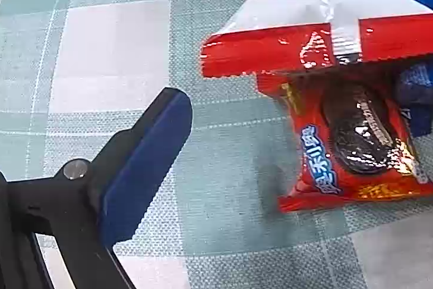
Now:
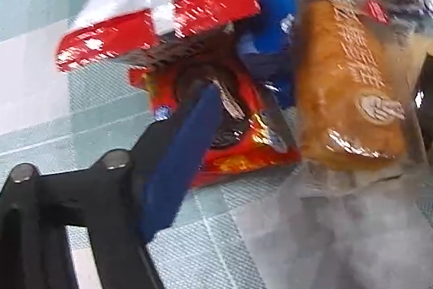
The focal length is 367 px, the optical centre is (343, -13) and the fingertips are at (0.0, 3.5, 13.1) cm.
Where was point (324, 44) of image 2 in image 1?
out of view
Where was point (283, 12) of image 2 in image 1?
out of view
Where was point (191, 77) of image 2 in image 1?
[340, 95]
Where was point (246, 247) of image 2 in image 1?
[361, 271]
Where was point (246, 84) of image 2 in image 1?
[394, 111]
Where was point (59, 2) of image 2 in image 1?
out of view
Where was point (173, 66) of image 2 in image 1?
[319, 81]
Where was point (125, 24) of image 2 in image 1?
[297, 36]
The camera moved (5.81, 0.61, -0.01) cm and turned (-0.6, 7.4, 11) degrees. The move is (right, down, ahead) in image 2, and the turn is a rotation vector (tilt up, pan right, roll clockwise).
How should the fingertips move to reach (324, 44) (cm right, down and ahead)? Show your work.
Match in image 1: out of view, so can't triangulate
Depth ≈ 15.5 cm
Right of the camera = (x - centre x) × depth / focal length = (324 - 343) × 15.5 / 367 = -0.8 cm
Down from the camera = (y - centre y) × depth / focal length = (44 - (-13)) × 15.5 / 367 = 2.4 cm
Offset = (right, down, depth) - fingertips = (-0.8, 2.4, 15.5) - (0.0, 3.5, 13.1) = (-0.8, -1.1, 2.4) cm
Would the fingertips close on that exact spot? no
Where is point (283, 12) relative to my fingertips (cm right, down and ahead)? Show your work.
Match in image 1: out of view, so can't triangulate
Depth ≈ 14.9 cm
Right of the camera = (x - centre x) × depth / focal length = (283 - 343) × 14.9 / 367 = -2.4 cm
Down from the camera = (y - centre y) × depth / focal length = (12 - (-13)) × 14.9 / 367 = 1.0 cm
Offset = (right, down, depth) - fingertips = (-2.4, 1.0, 14.9) - (0.0, 3.5, 13.1) = (-2.4, -2.5, 1.8) cm
Would the fingertips close on that exact spot? no
